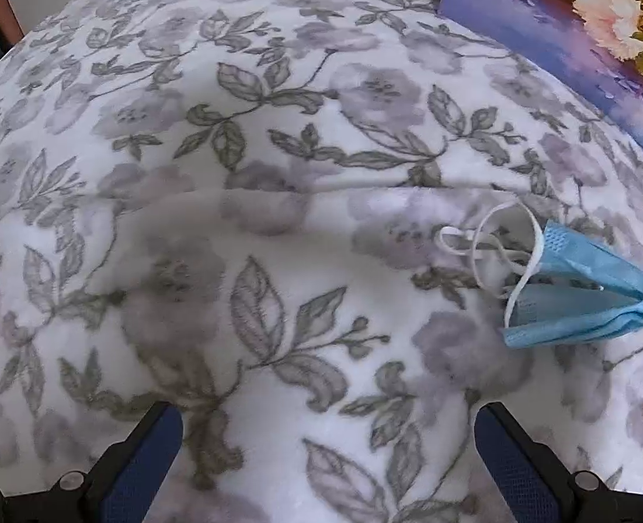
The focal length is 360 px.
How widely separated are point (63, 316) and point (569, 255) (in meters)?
0.266

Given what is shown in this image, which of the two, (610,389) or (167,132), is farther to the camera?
(167,132)

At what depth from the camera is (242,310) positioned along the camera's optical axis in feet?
0.553

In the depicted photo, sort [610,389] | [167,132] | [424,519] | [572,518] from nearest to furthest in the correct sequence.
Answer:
1. [572,518]
2. [424,519]
3. [610,389]
4. [167,132]

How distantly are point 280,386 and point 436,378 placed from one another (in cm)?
7.5

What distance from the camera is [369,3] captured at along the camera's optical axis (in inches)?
11.06

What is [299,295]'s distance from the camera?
0.567 ft

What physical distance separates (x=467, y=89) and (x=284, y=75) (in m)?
0.136

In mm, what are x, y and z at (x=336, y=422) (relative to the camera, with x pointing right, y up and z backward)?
(7, -72, -151)

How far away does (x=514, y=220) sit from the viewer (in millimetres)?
188

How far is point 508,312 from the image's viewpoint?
0.153 meters

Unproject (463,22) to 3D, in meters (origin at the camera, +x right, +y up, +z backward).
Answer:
(0.136, 0.239, -0.275)

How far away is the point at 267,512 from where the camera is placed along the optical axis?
0.438 feet

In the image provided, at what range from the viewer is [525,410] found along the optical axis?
153 mm

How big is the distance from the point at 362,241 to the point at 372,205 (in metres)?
0.019

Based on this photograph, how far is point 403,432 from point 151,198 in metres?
0.182

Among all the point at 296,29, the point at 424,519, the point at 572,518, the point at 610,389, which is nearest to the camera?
the point at 572,518

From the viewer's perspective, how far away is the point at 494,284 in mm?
178

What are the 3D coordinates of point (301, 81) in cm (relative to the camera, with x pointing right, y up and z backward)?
(-1.4, 12.7, -22.9)

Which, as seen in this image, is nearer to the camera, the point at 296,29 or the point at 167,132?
the point at 167,132

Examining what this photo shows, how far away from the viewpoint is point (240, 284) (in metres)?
0.173

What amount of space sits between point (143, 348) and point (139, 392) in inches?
0.87

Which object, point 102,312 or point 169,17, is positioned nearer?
point 102,312
